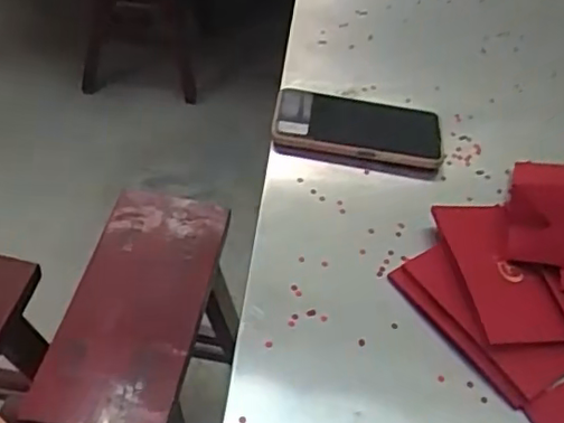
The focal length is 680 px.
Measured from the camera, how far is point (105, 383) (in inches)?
30.54

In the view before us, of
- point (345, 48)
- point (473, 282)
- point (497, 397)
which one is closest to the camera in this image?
point (497, 397)

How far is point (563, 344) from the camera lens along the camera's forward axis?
50.9cm

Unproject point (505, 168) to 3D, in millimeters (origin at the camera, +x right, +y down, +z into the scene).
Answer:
(219, -42, 653)

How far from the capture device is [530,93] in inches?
28.38

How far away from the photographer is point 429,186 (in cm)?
62.5

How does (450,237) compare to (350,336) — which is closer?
(350,336)

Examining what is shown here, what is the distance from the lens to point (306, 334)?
1.662 feet

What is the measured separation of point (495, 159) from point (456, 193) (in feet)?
0.235

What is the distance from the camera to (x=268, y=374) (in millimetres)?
480

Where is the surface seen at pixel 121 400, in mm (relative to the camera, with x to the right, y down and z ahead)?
(-178, 209, 758)

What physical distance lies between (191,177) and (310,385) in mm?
1299

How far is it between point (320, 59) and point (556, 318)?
15.78 inches

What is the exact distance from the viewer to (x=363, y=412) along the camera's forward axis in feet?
1.534

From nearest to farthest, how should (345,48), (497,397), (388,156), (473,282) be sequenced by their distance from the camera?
1. (497,397)
2. (473,282)
3. (388,156)
4. (345,48)

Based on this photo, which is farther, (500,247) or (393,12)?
(393,12)

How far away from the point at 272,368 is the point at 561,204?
11.00 inches

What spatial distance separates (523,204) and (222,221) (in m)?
0.466

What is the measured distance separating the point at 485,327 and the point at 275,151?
0.254 metres

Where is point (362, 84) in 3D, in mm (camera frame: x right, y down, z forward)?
(86, -137, 724)

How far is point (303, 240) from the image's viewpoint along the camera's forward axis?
1.843 ft

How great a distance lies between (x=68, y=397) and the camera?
76.0 cm
